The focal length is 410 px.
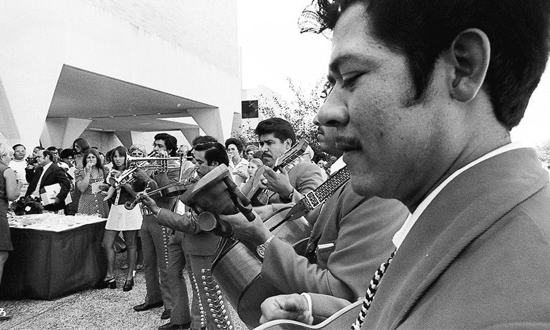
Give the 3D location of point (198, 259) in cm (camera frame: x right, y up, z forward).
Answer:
(-70, -86, 373)

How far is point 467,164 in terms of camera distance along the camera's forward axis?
2.21 feet

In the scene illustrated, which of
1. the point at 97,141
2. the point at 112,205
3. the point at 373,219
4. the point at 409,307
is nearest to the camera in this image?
the point at 409,307

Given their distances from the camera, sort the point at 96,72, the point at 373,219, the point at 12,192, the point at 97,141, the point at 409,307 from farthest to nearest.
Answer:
the point at 97,141, the point at 96,72, the point at 12,192, the point at 373,219, the point at 409,307

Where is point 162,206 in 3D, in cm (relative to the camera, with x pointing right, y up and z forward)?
(-128, -47, 469)

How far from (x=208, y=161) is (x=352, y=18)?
10.3 feet

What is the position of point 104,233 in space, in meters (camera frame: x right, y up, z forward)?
(-2.56, -1.02, 6.14)

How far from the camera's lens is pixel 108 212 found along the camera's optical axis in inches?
263

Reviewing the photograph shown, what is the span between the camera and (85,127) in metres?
19.5

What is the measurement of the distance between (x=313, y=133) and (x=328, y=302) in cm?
901

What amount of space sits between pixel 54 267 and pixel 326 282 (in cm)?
496

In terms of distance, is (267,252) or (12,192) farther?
(12,192)

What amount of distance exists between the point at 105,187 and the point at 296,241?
15.7 ft

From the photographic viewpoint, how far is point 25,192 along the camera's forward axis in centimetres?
755

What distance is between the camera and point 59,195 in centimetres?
683

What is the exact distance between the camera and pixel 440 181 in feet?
2.32

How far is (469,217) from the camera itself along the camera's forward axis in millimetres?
582

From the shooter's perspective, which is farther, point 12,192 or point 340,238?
point 12,192

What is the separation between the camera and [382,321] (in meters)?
0.65

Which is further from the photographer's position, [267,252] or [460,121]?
[267,252]

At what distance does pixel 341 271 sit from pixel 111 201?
503cm

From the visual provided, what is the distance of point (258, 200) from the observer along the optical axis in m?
3.86

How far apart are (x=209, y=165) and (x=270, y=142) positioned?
0.79 metres
